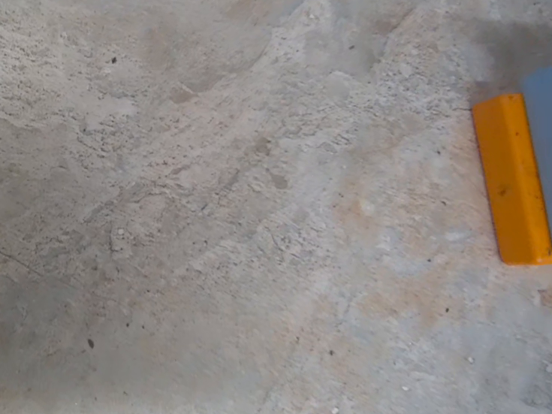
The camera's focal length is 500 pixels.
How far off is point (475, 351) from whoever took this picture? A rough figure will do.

Approx. 23 cm

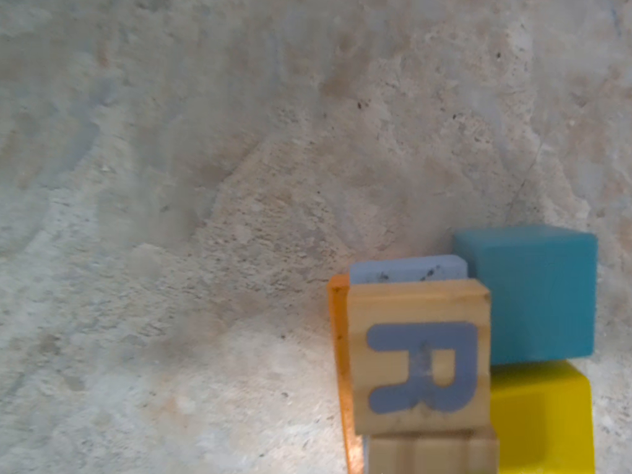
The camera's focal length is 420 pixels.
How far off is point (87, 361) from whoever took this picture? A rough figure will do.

Approx. 14 cm

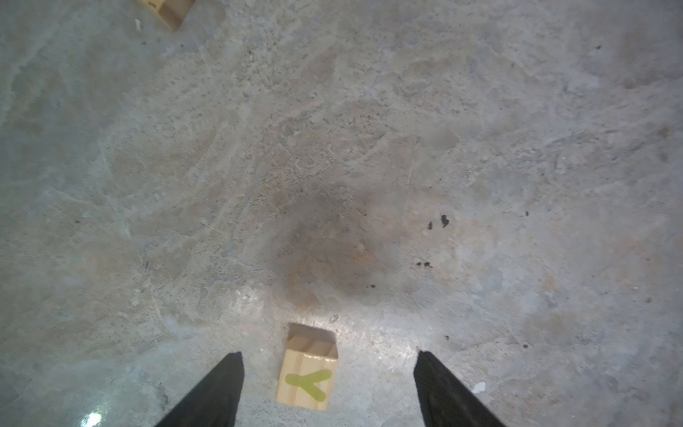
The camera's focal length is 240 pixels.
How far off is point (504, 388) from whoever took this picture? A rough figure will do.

Approx. 15 cm

